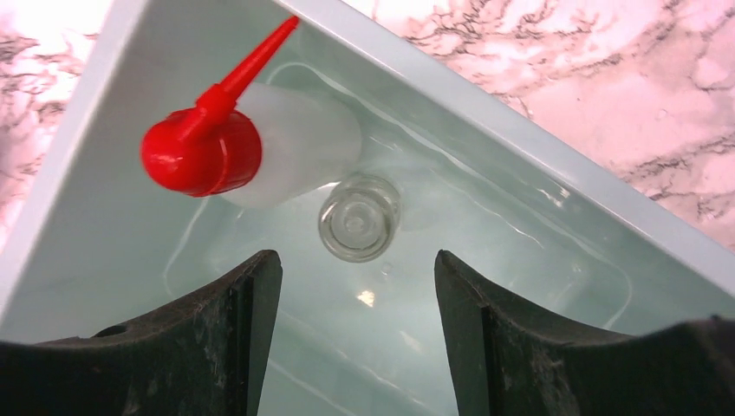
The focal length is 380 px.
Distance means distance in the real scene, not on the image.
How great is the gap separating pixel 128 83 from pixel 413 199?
0.181m

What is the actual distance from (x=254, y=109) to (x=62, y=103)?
23.6cm

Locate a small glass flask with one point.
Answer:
(357, 217)

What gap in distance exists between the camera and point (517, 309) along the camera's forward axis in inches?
3.37

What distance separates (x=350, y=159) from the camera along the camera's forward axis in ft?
0.813

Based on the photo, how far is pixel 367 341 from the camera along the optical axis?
0.288 m

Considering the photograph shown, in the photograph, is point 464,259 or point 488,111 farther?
point 464,259

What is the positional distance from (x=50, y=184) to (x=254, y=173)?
74 mm

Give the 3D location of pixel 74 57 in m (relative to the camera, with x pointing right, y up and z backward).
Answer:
(-0.224, 0.116, -0.283)

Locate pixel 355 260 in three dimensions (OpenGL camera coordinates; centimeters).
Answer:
(-0.7, -2.6, -19.5)

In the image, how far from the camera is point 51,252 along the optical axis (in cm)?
15.5

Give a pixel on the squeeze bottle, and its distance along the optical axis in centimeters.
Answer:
[278,143], 16.3 centimeters

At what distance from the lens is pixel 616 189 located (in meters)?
0.118

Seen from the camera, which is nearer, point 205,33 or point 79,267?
point 205,33

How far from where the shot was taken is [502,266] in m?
0.268

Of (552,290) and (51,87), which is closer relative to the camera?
(552,290)

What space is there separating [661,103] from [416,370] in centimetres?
25.3

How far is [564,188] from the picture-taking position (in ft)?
0.405

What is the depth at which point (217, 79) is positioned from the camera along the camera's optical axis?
18.0 cm
